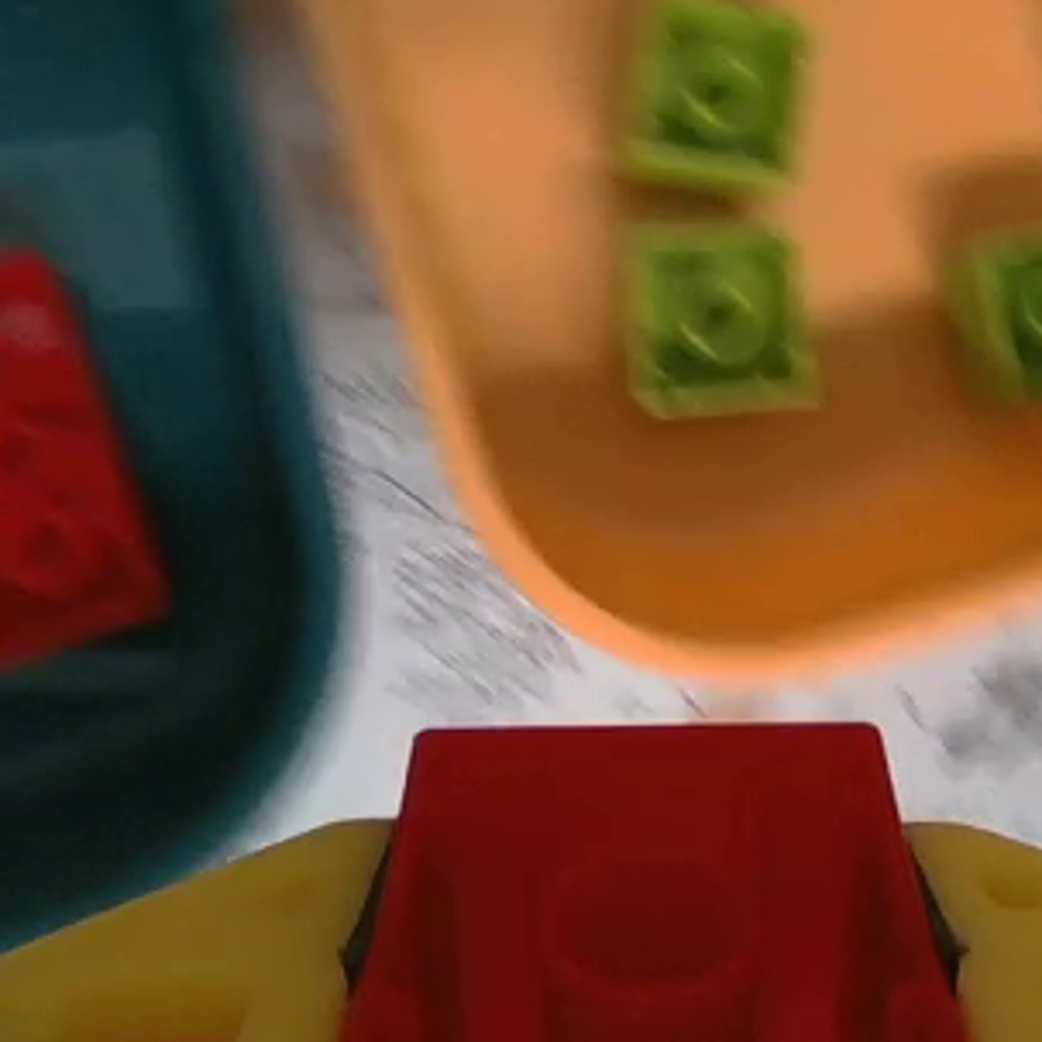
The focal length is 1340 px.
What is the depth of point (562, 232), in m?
0.264
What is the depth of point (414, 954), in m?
0.076
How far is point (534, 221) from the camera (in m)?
0.262
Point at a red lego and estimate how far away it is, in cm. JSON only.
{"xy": [655, 995], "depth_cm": 7.1}
